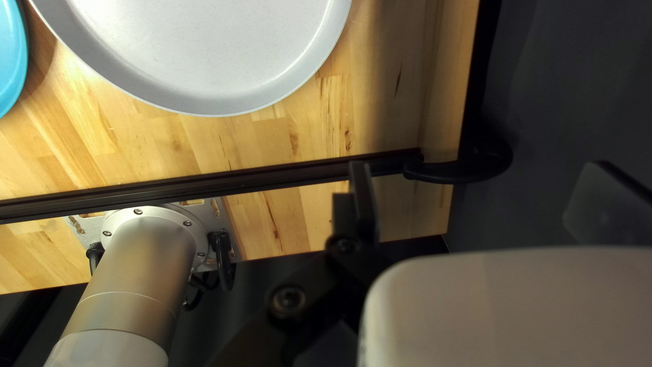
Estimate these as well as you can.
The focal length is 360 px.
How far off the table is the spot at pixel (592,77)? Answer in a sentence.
It's 5.2 cm up.
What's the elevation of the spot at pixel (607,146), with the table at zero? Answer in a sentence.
Its height is 9.3 cm.
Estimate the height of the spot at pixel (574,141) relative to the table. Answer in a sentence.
Its height is 6.1 cm.
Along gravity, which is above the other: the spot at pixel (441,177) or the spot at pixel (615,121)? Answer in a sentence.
The spot at pixel (615,121) is higher.
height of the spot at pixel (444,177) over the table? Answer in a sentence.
Its height is 4.8 cm.
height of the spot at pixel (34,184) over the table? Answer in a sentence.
Its height is 0.0 cm.
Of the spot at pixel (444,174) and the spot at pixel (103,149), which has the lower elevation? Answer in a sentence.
It's the spot at pixel (103,149).
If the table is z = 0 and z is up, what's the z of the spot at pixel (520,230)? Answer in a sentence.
Its height is 4.1 cm.
